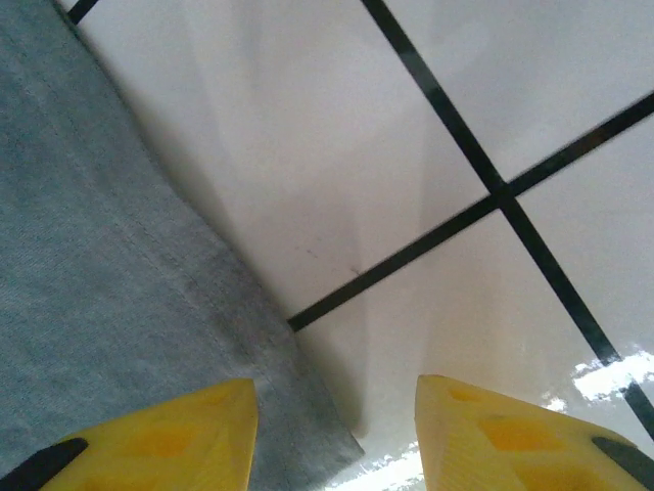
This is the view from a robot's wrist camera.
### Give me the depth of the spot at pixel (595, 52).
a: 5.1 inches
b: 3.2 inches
b

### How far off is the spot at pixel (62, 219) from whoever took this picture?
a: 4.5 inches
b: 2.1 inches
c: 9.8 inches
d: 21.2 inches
a

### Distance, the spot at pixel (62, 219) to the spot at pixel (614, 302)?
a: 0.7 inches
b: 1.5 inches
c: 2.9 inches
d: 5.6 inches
d

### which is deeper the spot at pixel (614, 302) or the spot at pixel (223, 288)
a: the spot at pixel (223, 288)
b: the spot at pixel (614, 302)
a

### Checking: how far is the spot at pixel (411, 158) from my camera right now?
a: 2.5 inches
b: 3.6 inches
b

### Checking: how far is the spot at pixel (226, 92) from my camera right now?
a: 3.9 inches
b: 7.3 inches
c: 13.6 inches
a

